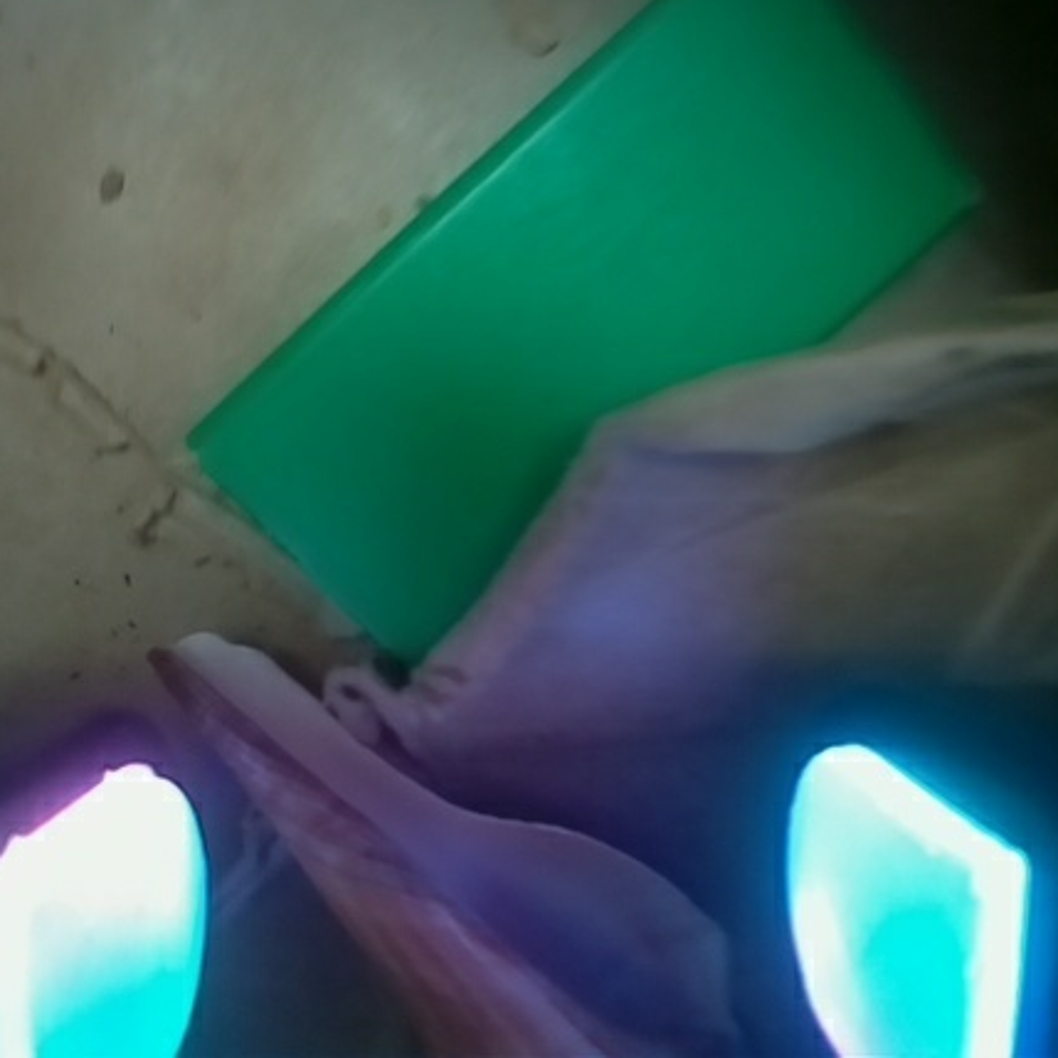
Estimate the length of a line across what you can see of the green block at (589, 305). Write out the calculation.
Physical size ≈ 6.1 cm
Opposite edges: (302, 565), (873, 50)
Apparent size = √((873 − 302)² + (565 − 50)²) = 769 px
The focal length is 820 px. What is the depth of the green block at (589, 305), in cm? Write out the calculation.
Depth = focal length × physical size ÷ apparent size = 820 × 6.1 ÷ 769 = 6.5 cm
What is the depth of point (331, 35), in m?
0.073
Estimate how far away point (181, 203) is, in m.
0.074
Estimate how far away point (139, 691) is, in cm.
8.1
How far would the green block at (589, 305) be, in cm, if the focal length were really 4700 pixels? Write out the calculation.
Depth = focal length × physical size ÷ apparent size = 4700 × 6.1 ÷ 769 = 37.3 cm
